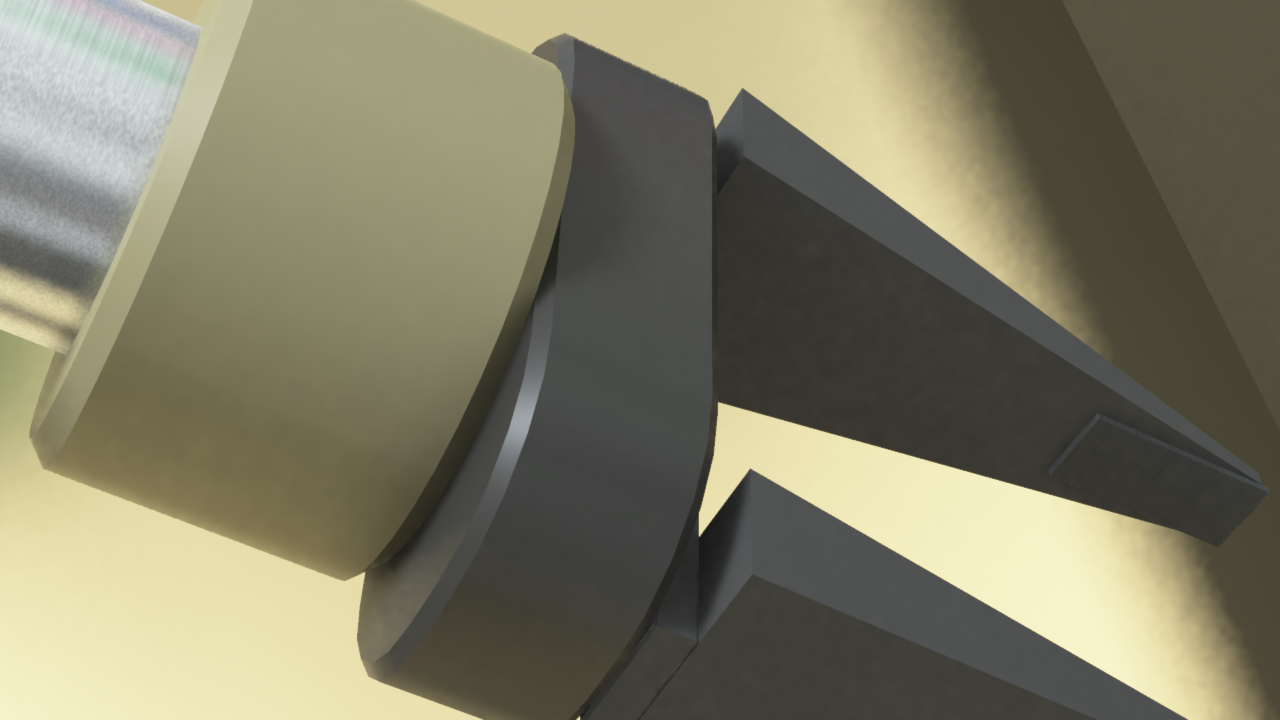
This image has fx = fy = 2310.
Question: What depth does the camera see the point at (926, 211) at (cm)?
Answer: 53.9 cm

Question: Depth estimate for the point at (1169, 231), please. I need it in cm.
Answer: 53.5 cm

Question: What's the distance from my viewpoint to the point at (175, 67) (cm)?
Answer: 27.5 cm

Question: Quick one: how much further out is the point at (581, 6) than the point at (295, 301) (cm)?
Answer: 32.5 cm

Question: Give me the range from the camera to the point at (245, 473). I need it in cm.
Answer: 27.1 cm

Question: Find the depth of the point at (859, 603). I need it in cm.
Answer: 26.8 cm

